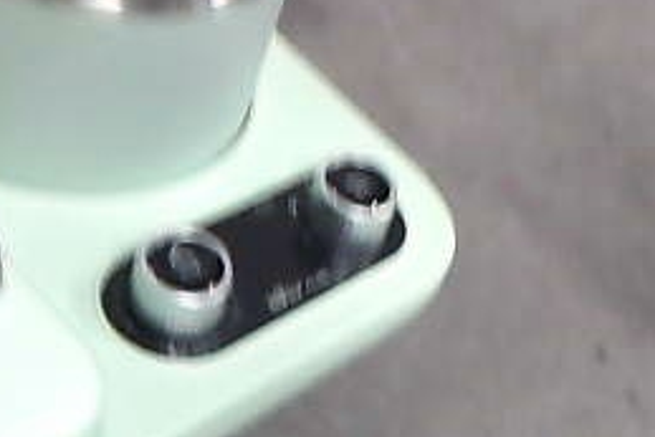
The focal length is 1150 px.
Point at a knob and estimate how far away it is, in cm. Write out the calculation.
Pixel: (180, 269)
Opposite edges: (180, 231), (180, 339)
Apparent size = 339 - 231 = 108 px
Actual size ≈ 3.8 cm
Distance = focal length · actual size / apparent size = 1150 · 3.8 / 108 = 40.5 cm
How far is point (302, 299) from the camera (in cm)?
42.0
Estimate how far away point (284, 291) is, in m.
0.418
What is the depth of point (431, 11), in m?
0.658
